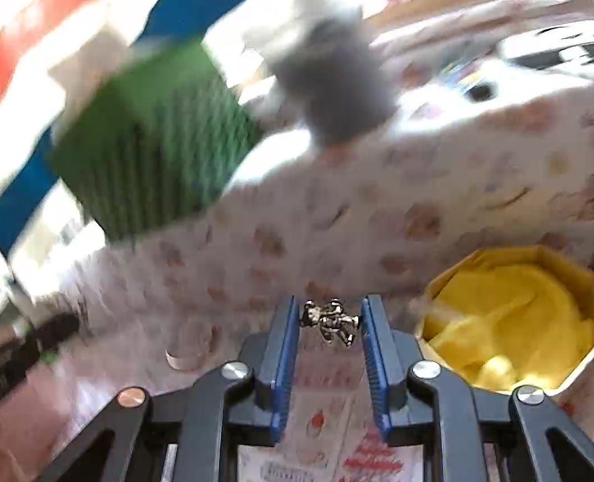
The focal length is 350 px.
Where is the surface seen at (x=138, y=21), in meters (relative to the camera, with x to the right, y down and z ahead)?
(-0.185, -0.238, 0.300)

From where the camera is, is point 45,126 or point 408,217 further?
point 45,126

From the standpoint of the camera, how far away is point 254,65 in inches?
13.71

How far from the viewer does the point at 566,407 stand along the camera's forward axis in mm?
147

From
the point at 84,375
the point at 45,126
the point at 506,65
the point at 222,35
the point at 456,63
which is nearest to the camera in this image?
the point at 506,65

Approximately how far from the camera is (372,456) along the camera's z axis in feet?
0.642

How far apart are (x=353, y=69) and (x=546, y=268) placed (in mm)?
199

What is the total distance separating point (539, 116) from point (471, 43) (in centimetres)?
11.8

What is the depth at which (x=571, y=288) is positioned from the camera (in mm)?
183

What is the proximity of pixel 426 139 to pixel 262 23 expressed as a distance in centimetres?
12.8

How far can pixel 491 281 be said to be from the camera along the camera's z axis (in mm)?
219

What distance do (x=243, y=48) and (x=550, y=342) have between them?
0.281 m

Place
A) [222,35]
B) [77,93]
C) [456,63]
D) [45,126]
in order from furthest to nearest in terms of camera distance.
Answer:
[45,126], [222,35], [77,93], [456,63]

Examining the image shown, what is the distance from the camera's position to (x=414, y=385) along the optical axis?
0.078m

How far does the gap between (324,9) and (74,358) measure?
0.693 m

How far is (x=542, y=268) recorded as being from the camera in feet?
0.677

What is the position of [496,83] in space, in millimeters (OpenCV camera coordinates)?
(127, -100, 179)

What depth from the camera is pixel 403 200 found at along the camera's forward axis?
0.231 m

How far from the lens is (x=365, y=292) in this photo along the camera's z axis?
1.029ft

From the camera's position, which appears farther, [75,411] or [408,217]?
[75,411]

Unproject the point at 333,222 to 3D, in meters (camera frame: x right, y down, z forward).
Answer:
(0.028, -0.014, 0.269)

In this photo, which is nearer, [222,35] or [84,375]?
[222,35]

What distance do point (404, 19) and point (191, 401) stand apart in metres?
0.343
